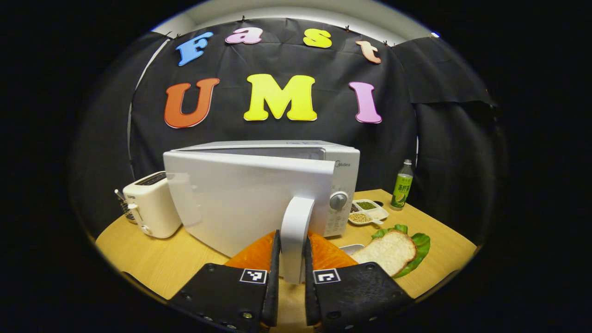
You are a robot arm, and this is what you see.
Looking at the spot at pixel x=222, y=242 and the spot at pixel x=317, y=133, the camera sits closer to the spot at pixel x=222, y=242.
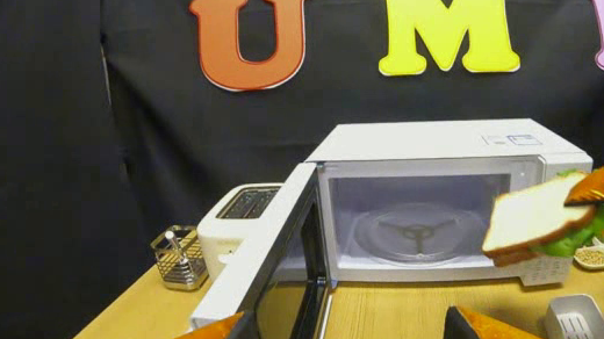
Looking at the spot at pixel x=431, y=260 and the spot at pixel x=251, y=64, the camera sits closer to the spot at pixel x=431, y=260.
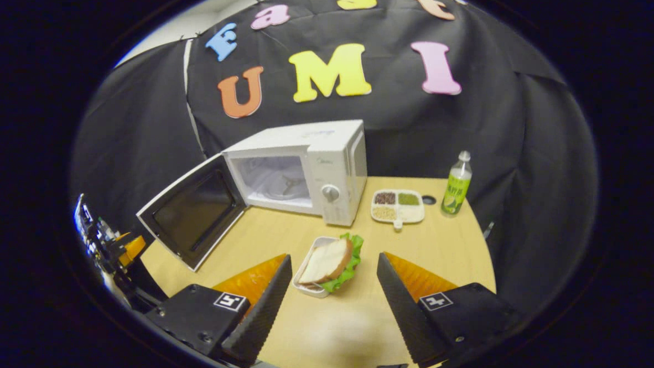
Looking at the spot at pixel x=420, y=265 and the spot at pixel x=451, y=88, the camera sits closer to the spot at pixel x=420, y=265.
